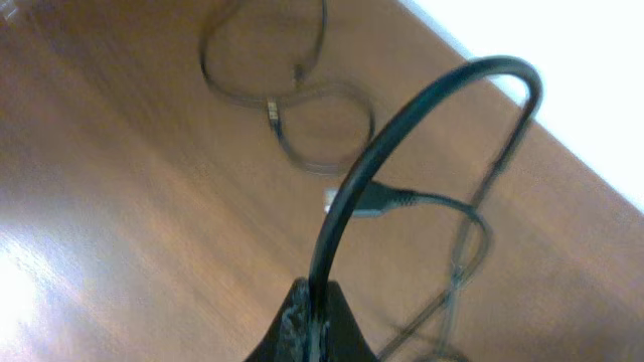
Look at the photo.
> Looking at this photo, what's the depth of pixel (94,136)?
405mm
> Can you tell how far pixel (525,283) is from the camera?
436mm
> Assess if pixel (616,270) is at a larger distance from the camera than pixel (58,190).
Yes
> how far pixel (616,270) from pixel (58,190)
741mm
